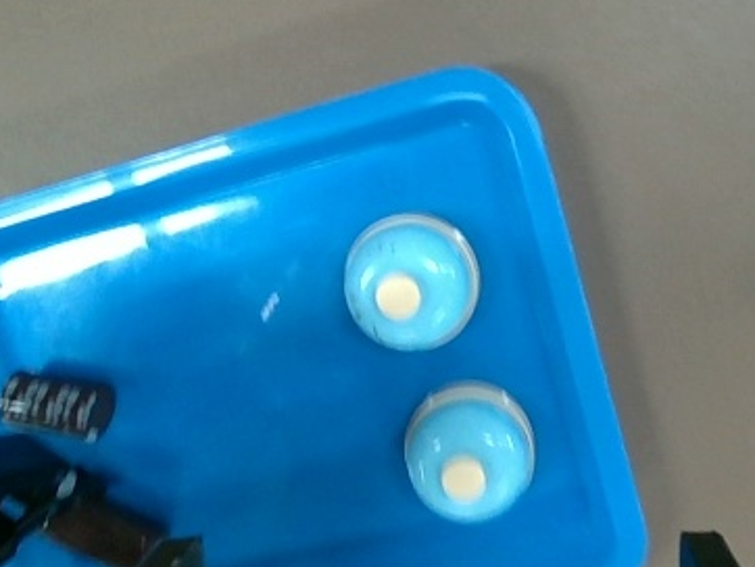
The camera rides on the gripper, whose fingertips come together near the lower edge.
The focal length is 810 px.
aim check on the bells at pixel x=409, y=280, tolerance 5 cm
True or false?
Answer:
True.
How far is it, along the gripper's heading, from the fingertips to the bells at pixel x=409, y=280? [centimetres]
Answer:
19.3
